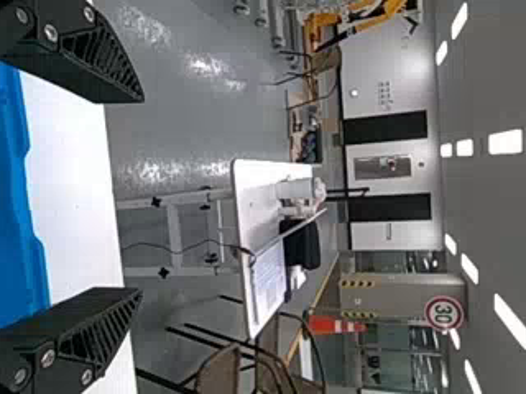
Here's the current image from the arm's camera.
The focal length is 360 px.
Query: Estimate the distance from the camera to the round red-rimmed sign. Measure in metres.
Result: about 4.48 meters
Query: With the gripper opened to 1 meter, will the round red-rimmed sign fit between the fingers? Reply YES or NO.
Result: YES
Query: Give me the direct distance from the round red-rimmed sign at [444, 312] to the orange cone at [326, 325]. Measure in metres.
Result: about 1.51 meters
